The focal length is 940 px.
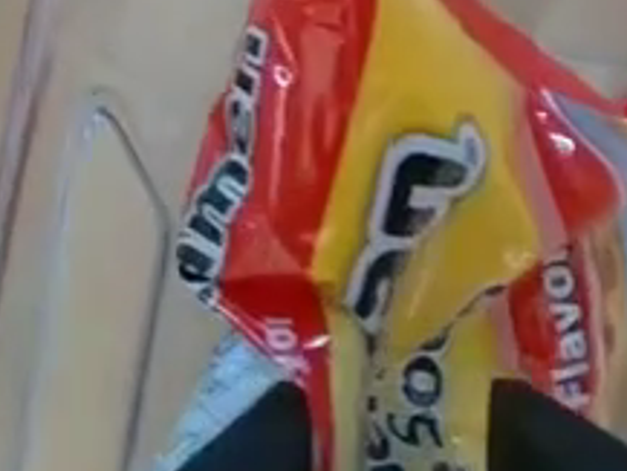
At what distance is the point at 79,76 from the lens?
0.214 meters

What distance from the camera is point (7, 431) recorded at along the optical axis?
21.2 cm

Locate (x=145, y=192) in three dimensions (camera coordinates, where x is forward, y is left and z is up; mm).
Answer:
(209, 37, 10)

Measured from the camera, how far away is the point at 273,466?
0.267ft

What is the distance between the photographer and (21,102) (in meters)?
0.217

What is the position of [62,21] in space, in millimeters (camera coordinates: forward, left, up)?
(216, 58, 49)

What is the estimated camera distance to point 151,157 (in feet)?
0.685

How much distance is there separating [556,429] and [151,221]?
0.133m

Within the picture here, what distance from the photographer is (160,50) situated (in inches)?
8.28

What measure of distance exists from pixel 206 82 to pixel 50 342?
0.068m

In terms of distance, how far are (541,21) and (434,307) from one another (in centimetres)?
10.9

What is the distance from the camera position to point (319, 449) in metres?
0.097

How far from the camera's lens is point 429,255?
0.332 ft

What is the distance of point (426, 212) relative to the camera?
0.101 meters

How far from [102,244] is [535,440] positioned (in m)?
0.141

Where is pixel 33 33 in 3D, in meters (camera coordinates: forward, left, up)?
(0.218, 0.065, 0.047)

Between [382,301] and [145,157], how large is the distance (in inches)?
4.73
